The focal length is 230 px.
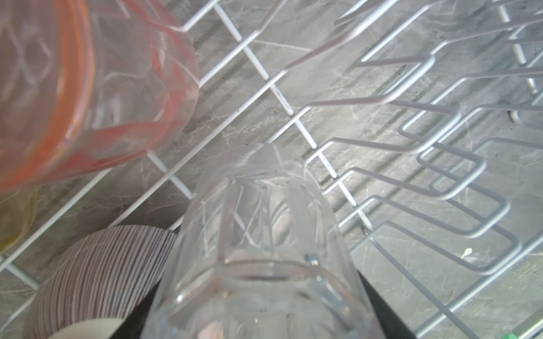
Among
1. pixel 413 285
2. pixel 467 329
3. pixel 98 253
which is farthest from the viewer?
pixel 467 329

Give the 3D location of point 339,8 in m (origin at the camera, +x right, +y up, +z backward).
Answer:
(0.046, 0.103, -0.154)

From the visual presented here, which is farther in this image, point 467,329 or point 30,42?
point 467,329

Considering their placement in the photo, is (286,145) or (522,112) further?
(522,112)

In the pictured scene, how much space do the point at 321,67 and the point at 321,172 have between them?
7.3cm

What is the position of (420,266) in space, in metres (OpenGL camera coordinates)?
(0.136, -0.083, -0.229)

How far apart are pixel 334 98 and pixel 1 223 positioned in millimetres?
204

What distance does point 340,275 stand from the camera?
7.5 centimetres

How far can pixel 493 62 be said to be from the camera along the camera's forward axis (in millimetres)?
185

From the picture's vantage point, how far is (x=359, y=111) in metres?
0.177

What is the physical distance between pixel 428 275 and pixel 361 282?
0.192 metres

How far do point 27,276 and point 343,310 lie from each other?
0.222 m

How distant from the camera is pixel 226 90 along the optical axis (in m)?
0.155

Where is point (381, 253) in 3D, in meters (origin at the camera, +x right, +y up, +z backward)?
(0.096, -0.069, -0.217)

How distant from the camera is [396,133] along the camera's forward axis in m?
0.187

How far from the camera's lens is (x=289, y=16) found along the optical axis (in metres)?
0.150

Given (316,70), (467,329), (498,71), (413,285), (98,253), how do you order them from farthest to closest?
1. (467,329)
2. (413,285)
3. (498,71)
4. (316,70)
5. (98,253)

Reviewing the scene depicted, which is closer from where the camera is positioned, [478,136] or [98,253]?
[98,253]

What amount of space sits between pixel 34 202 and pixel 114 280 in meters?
0.070

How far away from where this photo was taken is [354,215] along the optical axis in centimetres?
20.0

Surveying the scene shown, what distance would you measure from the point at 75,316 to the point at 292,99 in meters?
0.163

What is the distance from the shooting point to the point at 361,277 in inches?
3.65

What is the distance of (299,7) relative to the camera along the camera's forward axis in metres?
0.150
